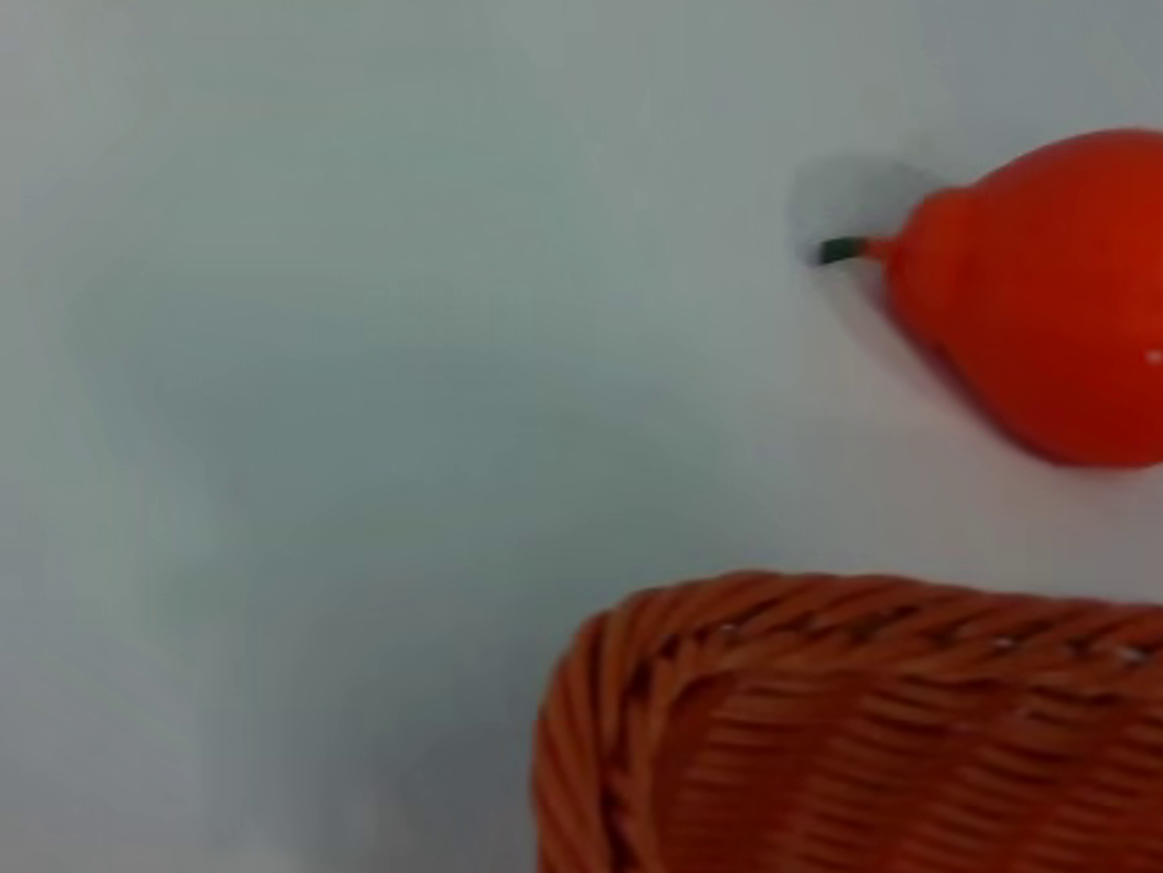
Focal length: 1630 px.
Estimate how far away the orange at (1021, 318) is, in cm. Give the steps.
Physical span ≈ 6.8 cm
Edge pixels: (1021, 157), (1021, 444)
Apparent span = 444 − 157 = 287 px
Depth = focal length × physical span ÷ apparent span = 1630 × 6.8 ÷ 287 = 38.6 cm
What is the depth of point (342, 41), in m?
0.409
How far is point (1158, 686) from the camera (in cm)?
25.7
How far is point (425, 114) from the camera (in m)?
0.403
